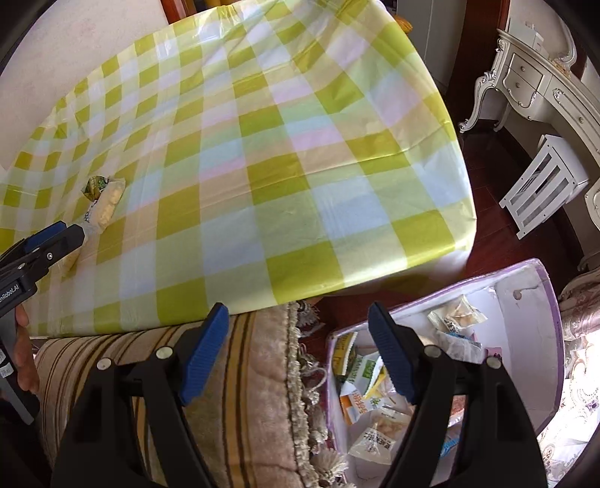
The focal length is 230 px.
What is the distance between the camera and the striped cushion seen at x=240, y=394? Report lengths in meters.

That's 0.124 meters.

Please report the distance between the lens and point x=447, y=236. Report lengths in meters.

Around 0.182 meters.

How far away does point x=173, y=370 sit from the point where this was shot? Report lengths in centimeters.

6.5 centimeters, roughly.

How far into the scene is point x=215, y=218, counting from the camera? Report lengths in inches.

Roughly 8.3 inches.

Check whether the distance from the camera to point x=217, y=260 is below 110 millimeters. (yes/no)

no

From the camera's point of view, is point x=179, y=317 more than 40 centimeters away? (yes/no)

no

